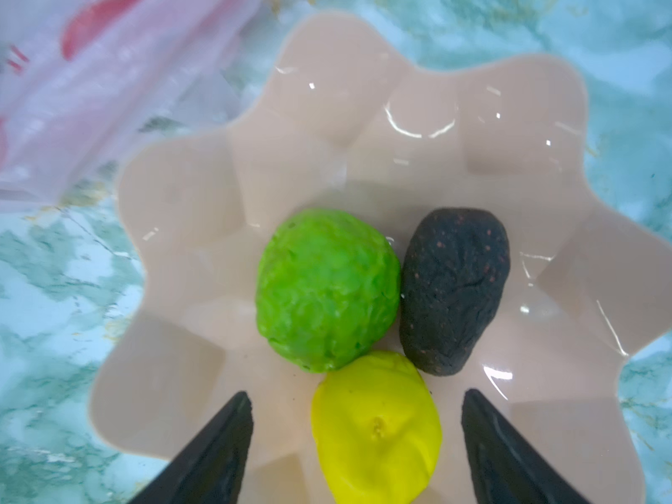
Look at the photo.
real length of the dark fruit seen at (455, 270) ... 8 centimetres
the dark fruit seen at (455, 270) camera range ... 12 centimetres
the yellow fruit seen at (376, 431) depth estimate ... 12 centimetres
